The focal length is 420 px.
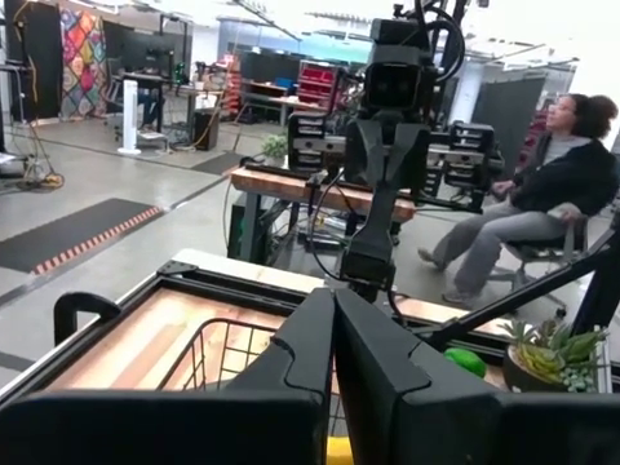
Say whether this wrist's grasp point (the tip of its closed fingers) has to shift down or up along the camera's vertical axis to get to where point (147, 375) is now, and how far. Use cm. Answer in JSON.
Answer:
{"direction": "down", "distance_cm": 16.9}

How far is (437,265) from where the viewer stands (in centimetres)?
311.5

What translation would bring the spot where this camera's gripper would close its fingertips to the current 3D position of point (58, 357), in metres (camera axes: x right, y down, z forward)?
(-0.335, 0.142, 0.422)

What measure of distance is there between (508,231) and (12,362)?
2529 mm

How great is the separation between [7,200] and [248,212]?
2.471 meters

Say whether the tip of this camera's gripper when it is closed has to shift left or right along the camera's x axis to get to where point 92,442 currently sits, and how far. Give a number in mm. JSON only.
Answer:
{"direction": "left", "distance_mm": 26}

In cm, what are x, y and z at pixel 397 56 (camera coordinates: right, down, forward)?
(8.4, -17.1, 40.7)

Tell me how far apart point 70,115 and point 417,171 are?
6.271 metres

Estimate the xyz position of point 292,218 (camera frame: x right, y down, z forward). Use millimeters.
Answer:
(-111, -85, 2650)

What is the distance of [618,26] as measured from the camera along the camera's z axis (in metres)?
4.280

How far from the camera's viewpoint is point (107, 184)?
4.014 metres

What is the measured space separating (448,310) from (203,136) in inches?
209.81

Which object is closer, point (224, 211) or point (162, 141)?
point (224, 211)

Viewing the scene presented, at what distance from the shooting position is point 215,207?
12.761 feet

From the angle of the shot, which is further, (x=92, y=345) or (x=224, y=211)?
(x=224, y=211)

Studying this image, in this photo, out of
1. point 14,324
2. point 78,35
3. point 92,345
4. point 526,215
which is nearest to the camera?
point 92,345

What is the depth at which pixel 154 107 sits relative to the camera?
5.561 meters

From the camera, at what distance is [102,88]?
219.43 inches

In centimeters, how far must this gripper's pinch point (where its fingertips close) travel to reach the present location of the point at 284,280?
75.3

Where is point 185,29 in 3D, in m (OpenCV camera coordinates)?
(-1.528, -2.493, 5.086)

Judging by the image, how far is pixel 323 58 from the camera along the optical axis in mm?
5143

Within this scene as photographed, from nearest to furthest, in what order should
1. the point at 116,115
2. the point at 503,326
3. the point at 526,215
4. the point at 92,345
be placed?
1. the point at 92,345
2. the point at 503,326
3. the point at 526,215
4. the point at 116,115

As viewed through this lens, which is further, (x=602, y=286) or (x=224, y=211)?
(x=224, y=211)

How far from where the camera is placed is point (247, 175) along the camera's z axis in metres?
1.775

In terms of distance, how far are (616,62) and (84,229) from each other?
17.250ft

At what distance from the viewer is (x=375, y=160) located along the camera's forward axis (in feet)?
1.348

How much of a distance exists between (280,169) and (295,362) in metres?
1.853
